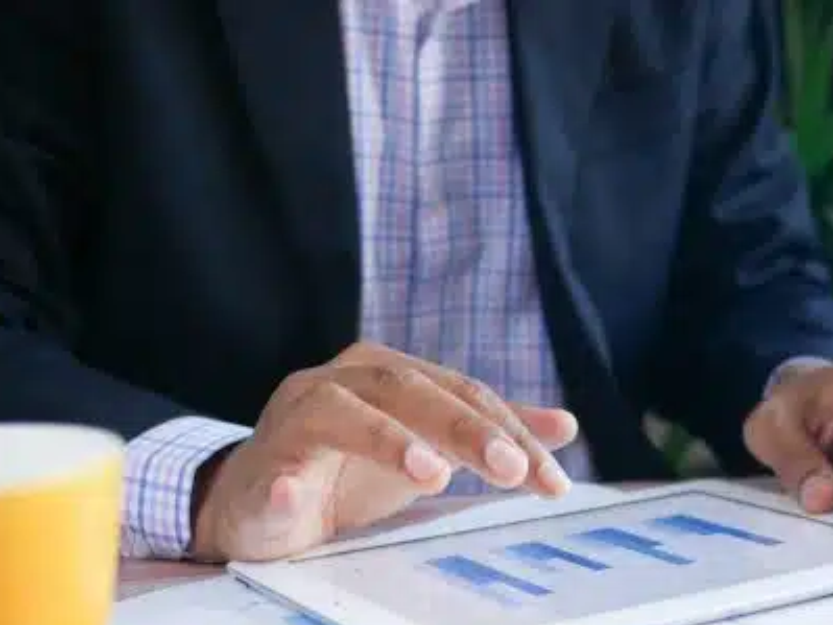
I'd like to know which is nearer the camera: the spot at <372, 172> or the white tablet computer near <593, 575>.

the white tablet computer near <593, 575>

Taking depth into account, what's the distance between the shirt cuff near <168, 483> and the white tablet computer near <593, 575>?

0.19 meters

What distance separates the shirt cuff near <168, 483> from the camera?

0.96 meters

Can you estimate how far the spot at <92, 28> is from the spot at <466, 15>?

0.20 meters

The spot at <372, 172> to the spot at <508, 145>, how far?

0.07 meters

